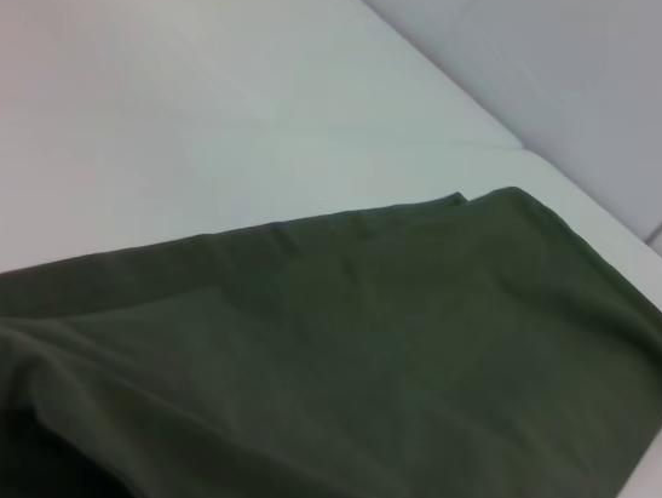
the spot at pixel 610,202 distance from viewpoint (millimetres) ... 901
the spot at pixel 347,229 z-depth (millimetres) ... 497
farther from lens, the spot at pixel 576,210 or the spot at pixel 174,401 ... spot at pixel 576,210
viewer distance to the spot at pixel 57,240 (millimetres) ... 339
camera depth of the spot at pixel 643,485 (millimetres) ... 442
